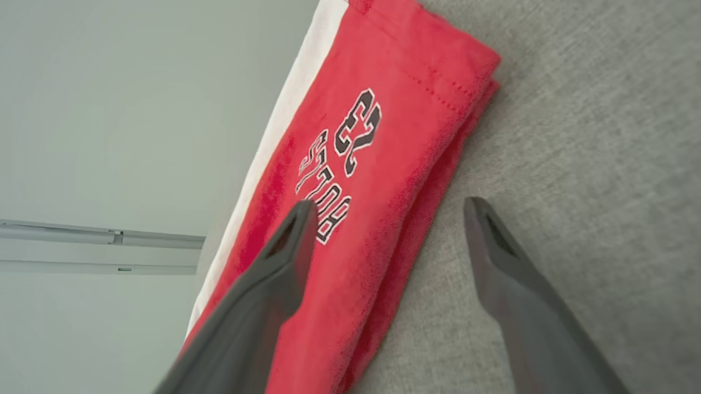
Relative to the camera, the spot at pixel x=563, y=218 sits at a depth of 8.8 centimeters.
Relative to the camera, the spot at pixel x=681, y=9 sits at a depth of 7.1 centimeters.
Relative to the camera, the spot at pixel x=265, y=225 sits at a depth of 22.3 centimeters.
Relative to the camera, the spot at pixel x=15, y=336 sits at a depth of 90.0 centimeters.
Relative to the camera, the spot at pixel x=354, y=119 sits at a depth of 16.3 centimeters.
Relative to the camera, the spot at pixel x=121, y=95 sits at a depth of 70.9 centimeters.
